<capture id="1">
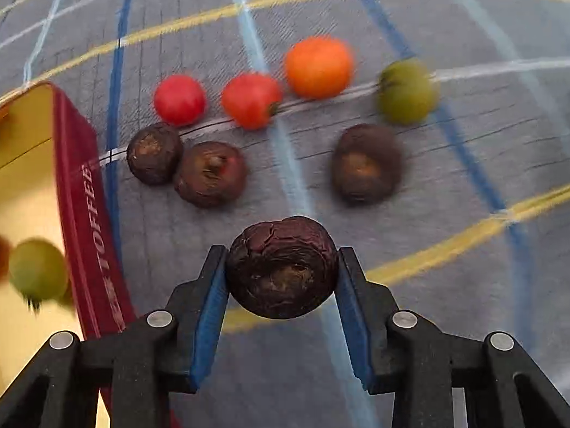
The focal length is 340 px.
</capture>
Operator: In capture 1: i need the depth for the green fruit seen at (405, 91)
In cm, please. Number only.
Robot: 16.9
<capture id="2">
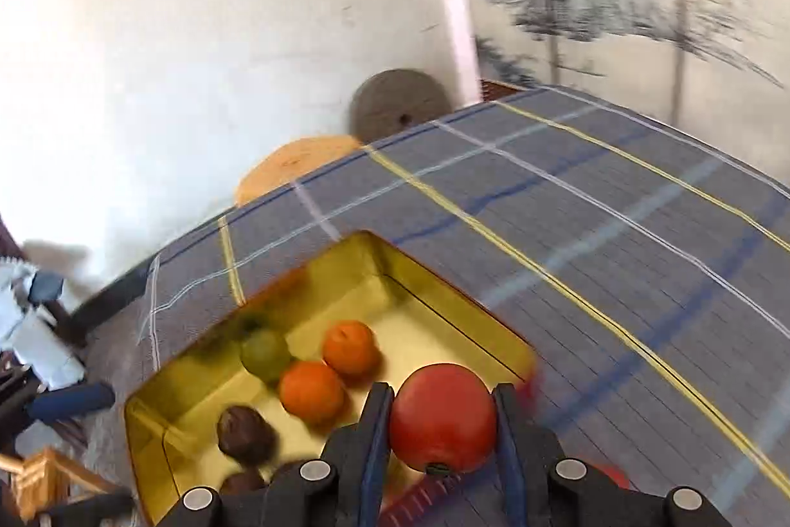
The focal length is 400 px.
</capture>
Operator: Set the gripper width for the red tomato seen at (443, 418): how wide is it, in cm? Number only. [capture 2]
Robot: 2.9
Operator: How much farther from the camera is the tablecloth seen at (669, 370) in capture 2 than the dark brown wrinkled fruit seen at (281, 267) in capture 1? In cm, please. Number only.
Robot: 12.1
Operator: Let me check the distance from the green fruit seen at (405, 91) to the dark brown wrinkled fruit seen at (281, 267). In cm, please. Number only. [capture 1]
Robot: 11.9
